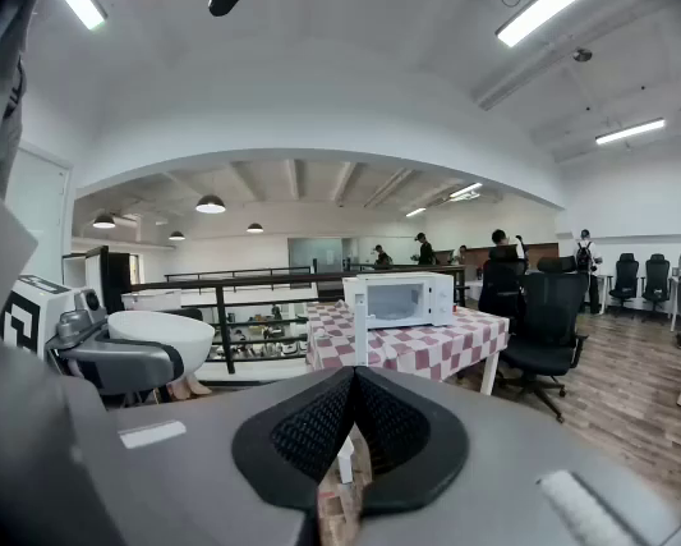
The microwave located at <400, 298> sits 43 inches from the camera.
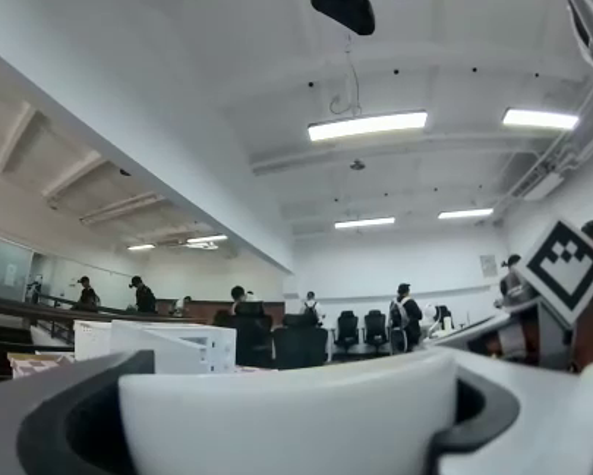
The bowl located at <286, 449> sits 2 inches from the camera.
